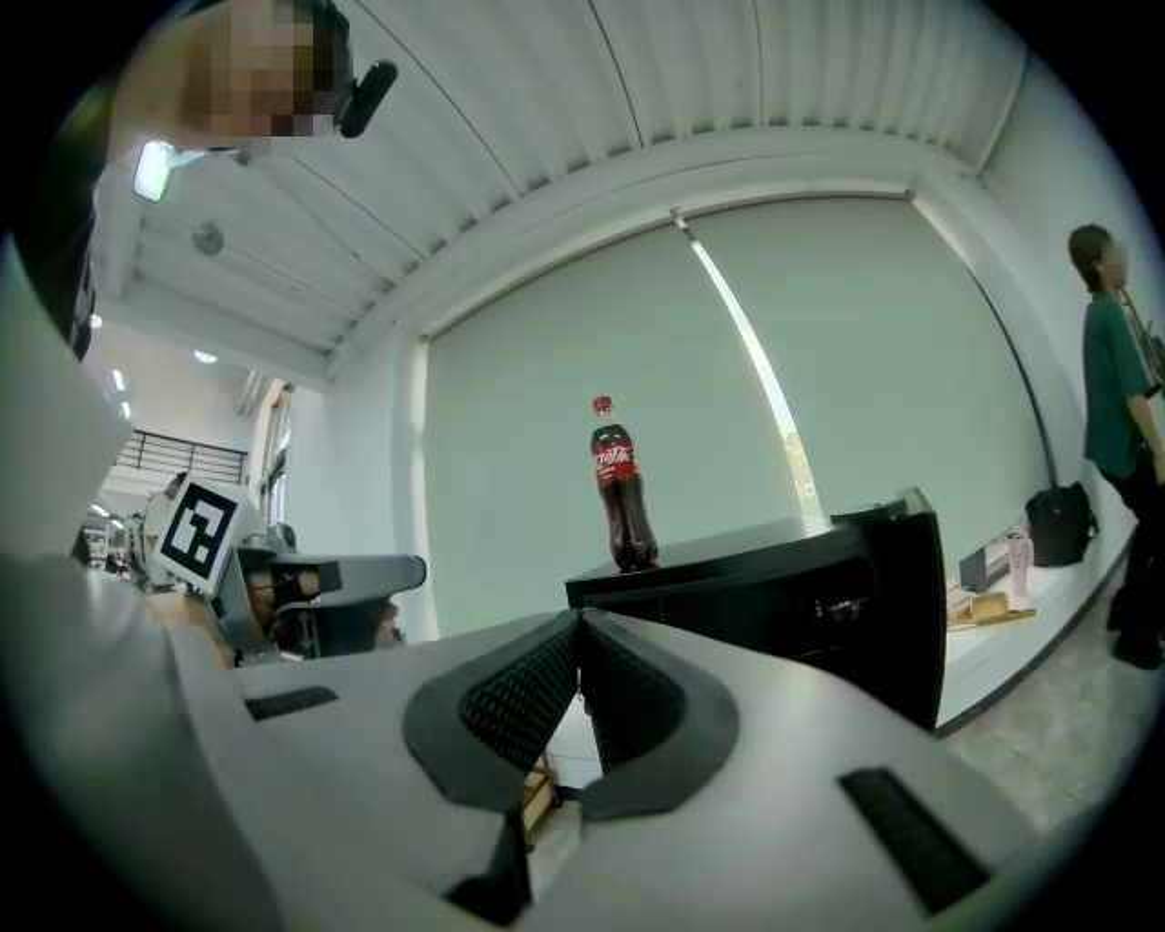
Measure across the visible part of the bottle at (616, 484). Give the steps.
Real span ≈ 5.9 cm
Opposite edges: (597, 488), (642, 479)
Span in the image = √((642 − 597)² + (488 − 479)²) = 46 px
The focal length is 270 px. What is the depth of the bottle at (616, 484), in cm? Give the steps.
Distance = focal length × real span ÷ span in the image = 270 × 5.9 ÷ 46 = 34.6 cm
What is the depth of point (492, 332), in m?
1.455
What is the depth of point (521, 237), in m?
1.260
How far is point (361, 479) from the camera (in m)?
1.396
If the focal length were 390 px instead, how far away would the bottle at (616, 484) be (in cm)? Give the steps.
Distance = focal length × real span ÷ span in the image = 390 × 5.9 ÷ 46 = 50.0 cm
